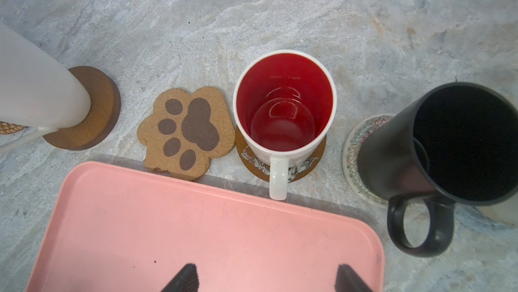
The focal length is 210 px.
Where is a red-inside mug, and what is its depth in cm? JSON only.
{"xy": [284, 102], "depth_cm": 23.5}
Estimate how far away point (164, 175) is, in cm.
26.8
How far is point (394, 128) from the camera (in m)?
0.170
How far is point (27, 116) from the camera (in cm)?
20.6
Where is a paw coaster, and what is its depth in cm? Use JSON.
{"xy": [186, 131], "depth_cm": 27.1}
